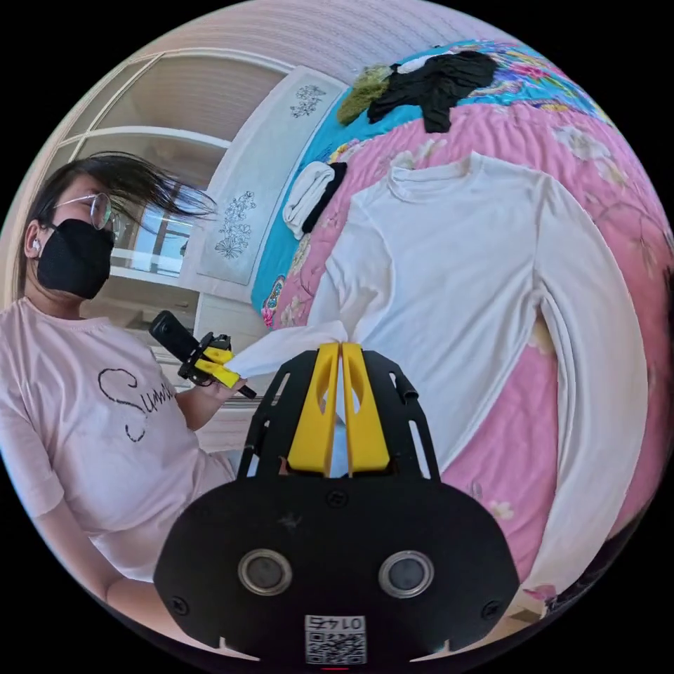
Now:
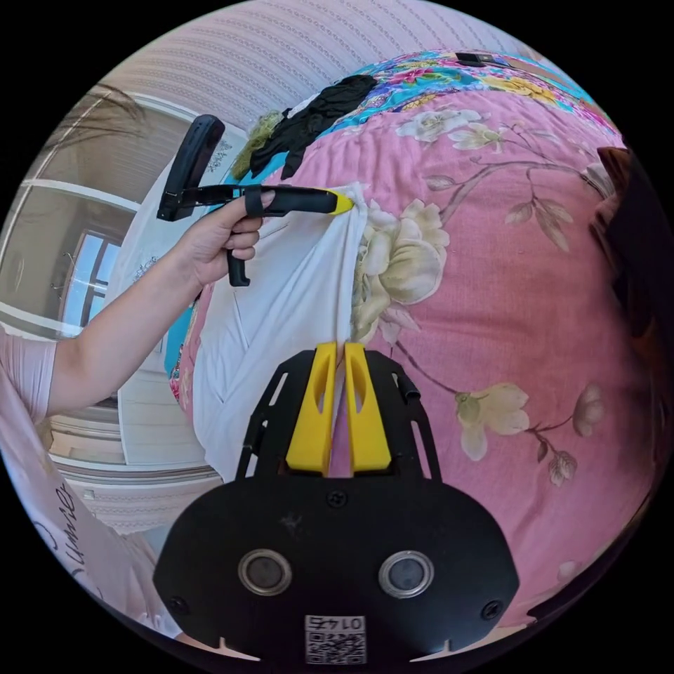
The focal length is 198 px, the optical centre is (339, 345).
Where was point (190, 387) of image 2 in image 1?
[301, 314]
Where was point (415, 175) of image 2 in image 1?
[576, 183]
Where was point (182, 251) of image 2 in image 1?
moved
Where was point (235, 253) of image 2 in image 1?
moved
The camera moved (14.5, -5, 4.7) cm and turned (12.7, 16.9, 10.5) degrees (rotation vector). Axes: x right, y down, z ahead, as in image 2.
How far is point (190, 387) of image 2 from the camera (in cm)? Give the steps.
Same point in image 1: (301, 314)
Lens distortion: too large to triangulate
Estimated depth: about 45.5 cm
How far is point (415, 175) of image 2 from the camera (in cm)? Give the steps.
Same point in image 1: (576, 183)
Lens distortion: too large to triangulate
Estimated depth: about 15.3 cm
